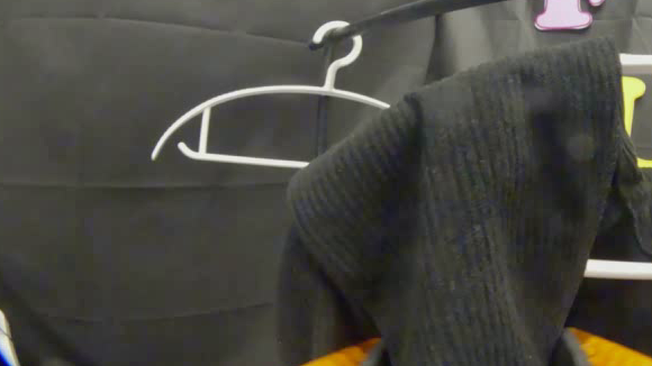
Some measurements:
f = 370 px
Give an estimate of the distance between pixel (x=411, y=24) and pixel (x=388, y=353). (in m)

about 1.217 meters

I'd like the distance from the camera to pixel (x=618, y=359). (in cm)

about 6.9 centimeters

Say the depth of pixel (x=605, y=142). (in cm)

about 7.5 centimeters

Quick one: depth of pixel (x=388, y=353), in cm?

about 10.7 centimeters

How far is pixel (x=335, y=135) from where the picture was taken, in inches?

about 40.5 inches

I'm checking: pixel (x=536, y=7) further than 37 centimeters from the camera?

yep

